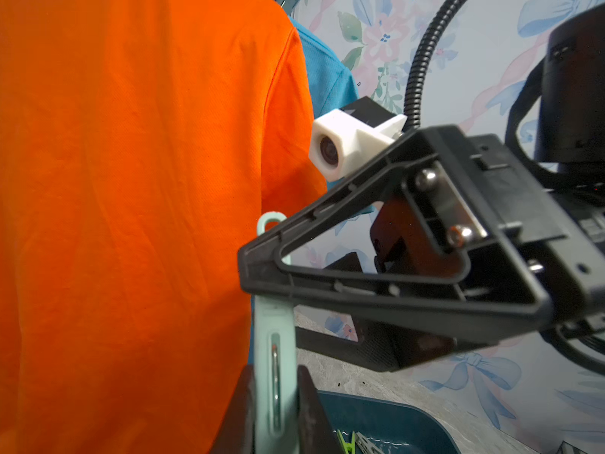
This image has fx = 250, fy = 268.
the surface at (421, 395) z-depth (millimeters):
551
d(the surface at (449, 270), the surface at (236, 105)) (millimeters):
186
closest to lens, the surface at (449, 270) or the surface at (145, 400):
surface at (449, 270)
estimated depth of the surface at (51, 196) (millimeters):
217
